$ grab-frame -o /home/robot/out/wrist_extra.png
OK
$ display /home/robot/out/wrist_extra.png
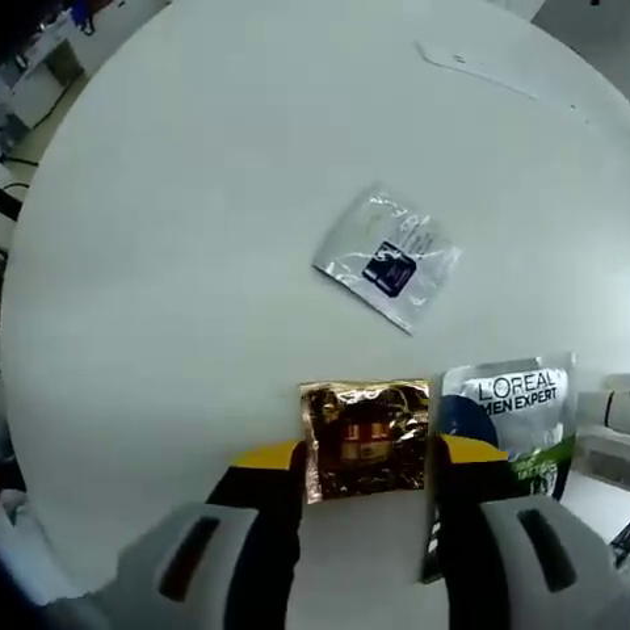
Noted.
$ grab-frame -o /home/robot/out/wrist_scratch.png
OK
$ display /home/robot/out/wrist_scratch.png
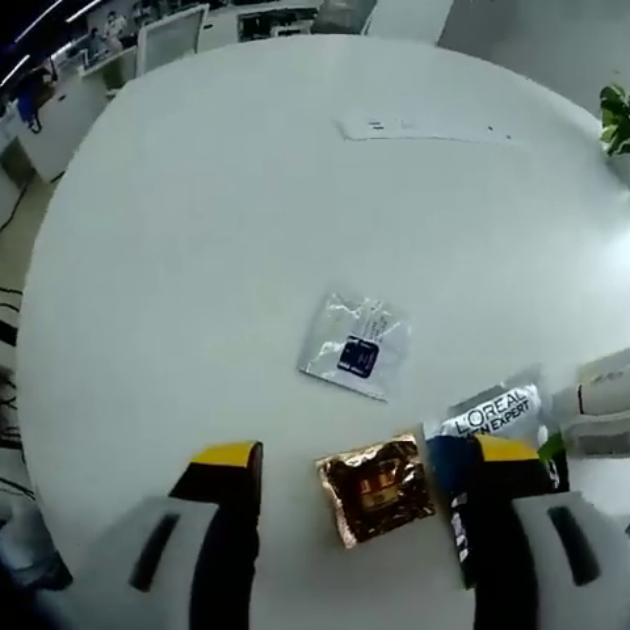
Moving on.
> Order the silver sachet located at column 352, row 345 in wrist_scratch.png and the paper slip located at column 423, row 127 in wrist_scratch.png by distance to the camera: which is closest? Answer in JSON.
{"result": "silver sachet"}
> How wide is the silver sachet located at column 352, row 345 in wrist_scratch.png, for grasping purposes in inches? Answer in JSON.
{"result_in": 2.5}
